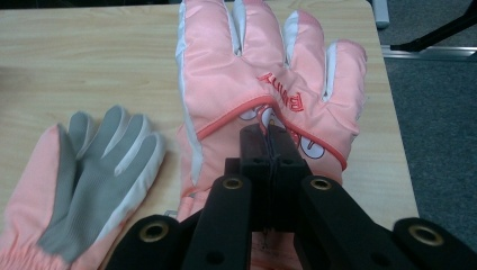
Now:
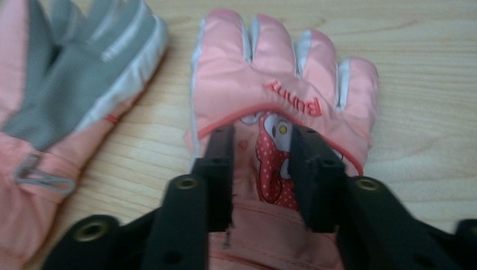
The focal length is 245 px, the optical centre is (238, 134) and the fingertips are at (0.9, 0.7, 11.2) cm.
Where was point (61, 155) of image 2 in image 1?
[85, 263]
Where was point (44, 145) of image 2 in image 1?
[72, 258]
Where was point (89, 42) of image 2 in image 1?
[103, 155]
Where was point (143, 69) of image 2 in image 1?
[147, 179]
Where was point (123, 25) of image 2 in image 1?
[130, 139]
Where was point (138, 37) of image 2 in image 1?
[143, 153]
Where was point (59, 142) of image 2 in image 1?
[83, 253]
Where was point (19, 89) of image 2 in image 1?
[51, 208]
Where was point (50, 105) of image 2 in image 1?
[76, 221]
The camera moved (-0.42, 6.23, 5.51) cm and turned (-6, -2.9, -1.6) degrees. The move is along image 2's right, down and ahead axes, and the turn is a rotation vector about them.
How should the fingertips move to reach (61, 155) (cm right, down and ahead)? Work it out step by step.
In image 1: (85, 263)
Lens distortion: small
Without the rotation = (85, 263) rotated by (6, 2.9, 1.6) degrees = (105, 225)
Shift in y = 225 - 155 = 70 px
Pixels from centre = 225 - 134 = 91 px
Depth = (focal length · move down - pixels from centre · move ahead) / shift = (245 · 6.23 - 91 · 5.51) / 70 = (1526.35 - 501.41) / 70 = 1024.94 / 70 = 14.6 cm
Right of the camera = (x - centre x) · depth / focal length = (61 - 238) · 14.6 / 245 = -10.5 cm
Down from the camera = (y - centre y) · depth / focal length = (155 - 134) · 14.6 / 245 = 1.3 cm
Offset = (right, down, depth) - fingertips = (-10.5, 1.3, 14.6) - (0.9, 0.7, 11.2) = (-11.4, 0.6, 3.4) cm
Between the fingers? no
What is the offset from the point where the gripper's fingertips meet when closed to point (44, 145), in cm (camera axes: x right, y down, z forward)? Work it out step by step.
In image 1: (72, 258)
Lens distortion: small
Without the rotation = (72, 258) rotated by (6, 2.9, 1.6) degrees = (93, 220)
Shift in y = 220 - 145 = 75 px
Pixels from centre = 220 - 134 = 86 px
Depth = (focal length · move down - pixels from centre · move ahead) / shift = (245 · 6.23 - 86 · 5.51) / 75 = (1526.35 - 473.86) / 75 = 1052.49 / 75 = 14.0 cm
Right of the camera = (x - centre x) · depth / focal length = (44 - 238) · 14.0 / 245 = -11.1 cm
Down from the camera = (y - centre y) · depth / focal length = (145 - 134) · 14.0 / 245 = 0.6 cm
Offset = (right, down, depth) - fingertips = (-11.1, 0.6, 14.0) - (0.9, 0.7, 11.2) = (-12.0, -0.1, 2.8) cm
Between the fingers? no
